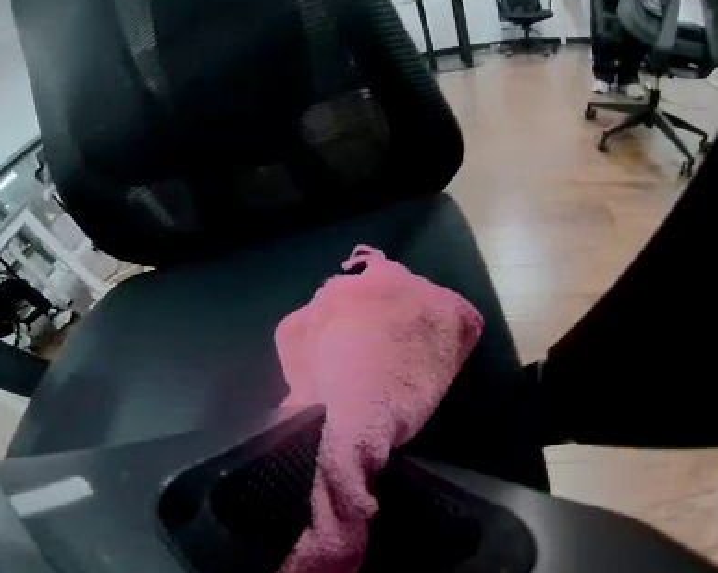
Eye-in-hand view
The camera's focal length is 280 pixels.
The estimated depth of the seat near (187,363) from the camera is 0.178 m.
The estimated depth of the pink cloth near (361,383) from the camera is 0.101 m.
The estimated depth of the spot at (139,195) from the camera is 0.247 m.
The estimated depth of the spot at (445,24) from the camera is 2.056 m.
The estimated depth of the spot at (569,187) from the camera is 0.802 m.
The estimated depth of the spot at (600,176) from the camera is 0.785 m.
